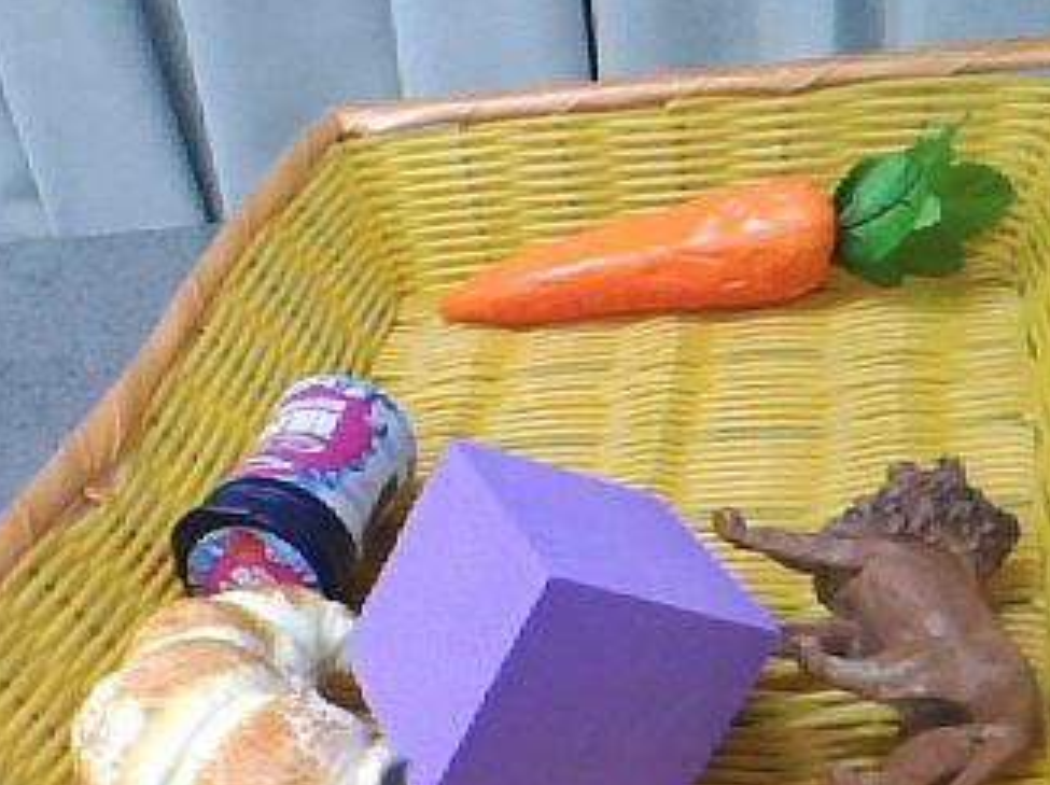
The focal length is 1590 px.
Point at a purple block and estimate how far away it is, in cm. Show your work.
Position in the image: (557, 650)
Edges: (383, 576), (715, 742)
Size in pixels = √((715 − 383)² + (742 − 576)²) = 371 px
Physical size ≈ 8.0 cm
Depth = focal length × physical size ÷ size in pixels = 1590 × 8.0 ÷ 371 = 34.3 cm
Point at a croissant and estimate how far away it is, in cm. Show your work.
Position in the image: (211, 725)
Edges: (82, 705), (344, 705)
Size in pixels = 344 − 82 = 262 px
Physical size ≈ 5.8 cm
Depth = focal length × physical size ÷ size in pixels = 1590 × 5.8 ÷ 262 = 35.2 cm
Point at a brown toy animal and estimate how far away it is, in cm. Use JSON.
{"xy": [915, 638], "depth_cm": 35.3}
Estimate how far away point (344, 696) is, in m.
0.398
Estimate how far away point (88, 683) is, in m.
0.412
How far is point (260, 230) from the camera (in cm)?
55.5
